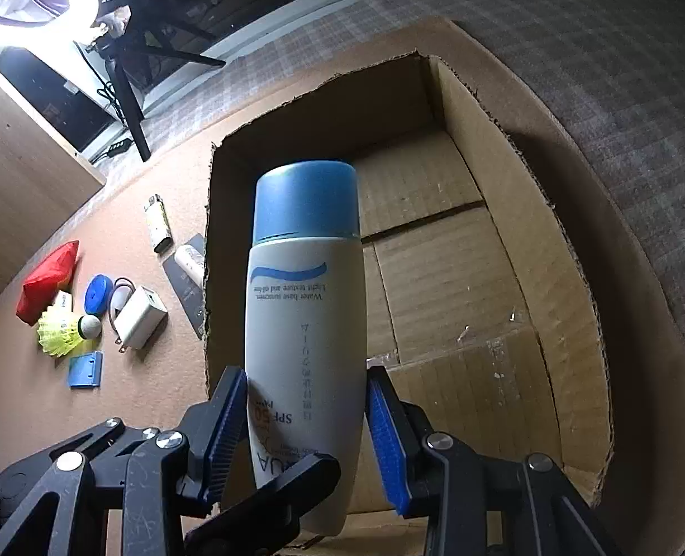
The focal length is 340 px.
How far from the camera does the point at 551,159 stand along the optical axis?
198 millimetres

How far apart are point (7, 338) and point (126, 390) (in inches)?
21.04

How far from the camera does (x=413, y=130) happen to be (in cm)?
23.9

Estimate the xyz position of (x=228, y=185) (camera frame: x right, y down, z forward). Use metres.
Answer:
(-0.079, -0.066, 0.227)

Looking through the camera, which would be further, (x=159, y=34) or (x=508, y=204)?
(x=159, y=34)

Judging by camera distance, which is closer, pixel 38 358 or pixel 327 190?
pixel 327 190

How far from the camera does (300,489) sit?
0.09 metres

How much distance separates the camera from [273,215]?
11.7cm

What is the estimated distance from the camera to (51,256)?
342 mm

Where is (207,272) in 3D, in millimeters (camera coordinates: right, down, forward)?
(-76, -4, 183)

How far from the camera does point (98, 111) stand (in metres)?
0.46

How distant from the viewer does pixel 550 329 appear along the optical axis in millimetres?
145

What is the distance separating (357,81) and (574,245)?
0.568 feet

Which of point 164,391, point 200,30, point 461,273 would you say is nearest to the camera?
point 461,273

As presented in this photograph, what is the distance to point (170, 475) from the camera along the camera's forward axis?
0.06 meters

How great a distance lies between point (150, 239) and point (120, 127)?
1.140 feet

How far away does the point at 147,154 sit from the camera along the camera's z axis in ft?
1.33

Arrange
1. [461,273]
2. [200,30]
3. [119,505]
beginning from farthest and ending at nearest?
[200,30] → [461,273] → [119,505]

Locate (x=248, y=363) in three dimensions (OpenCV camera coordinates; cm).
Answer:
(-3.3, 3.1, 11.8)

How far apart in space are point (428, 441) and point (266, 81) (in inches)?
16.34

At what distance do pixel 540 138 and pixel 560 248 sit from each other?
13.2 centimetres

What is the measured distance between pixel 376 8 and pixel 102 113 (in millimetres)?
505

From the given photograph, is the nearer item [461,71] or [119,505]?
[119,505]
